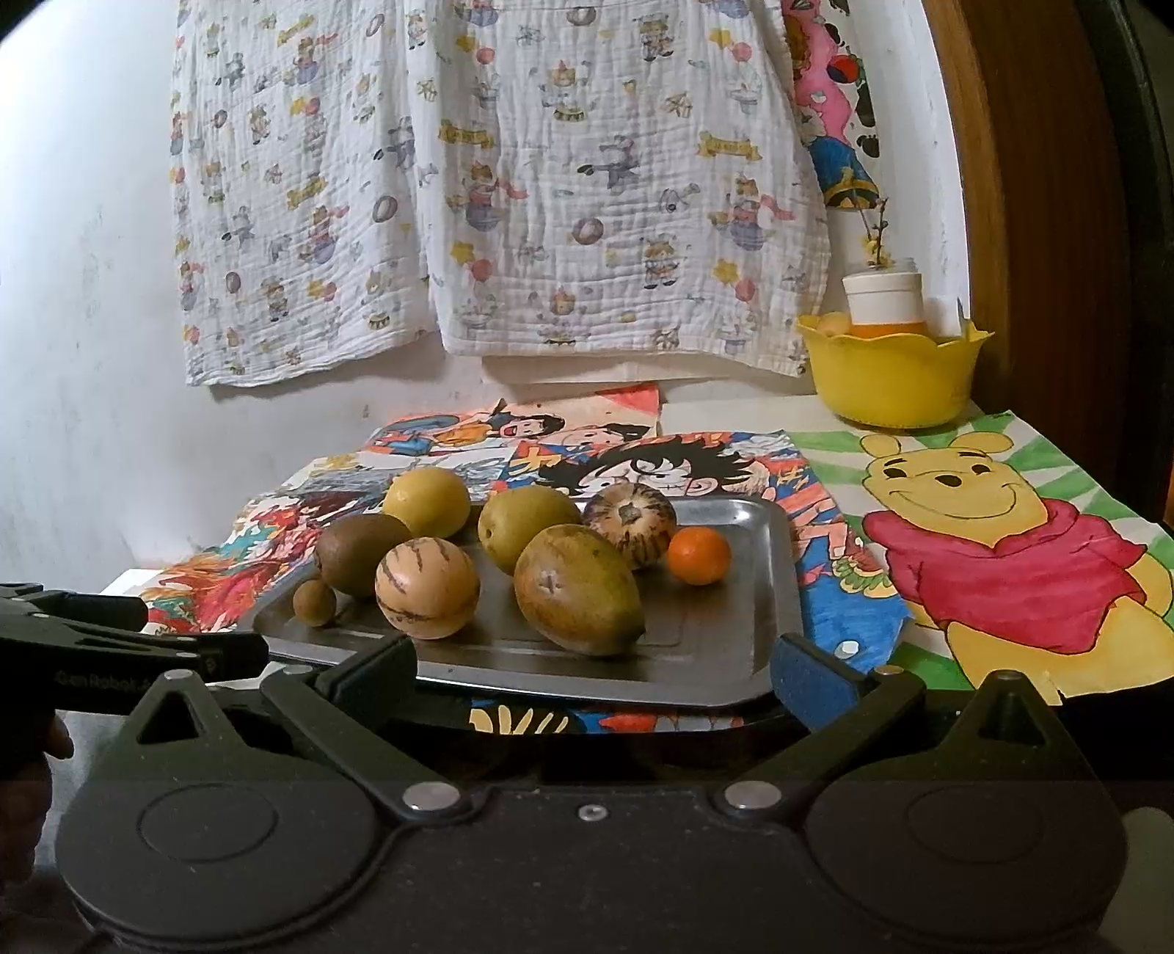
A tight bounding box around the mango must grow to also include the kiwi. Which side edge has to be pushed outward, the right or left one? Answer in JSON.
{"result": "left"}

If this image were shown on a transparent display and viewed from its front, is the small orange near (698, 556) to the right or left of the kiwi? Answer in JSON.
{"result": "right"}

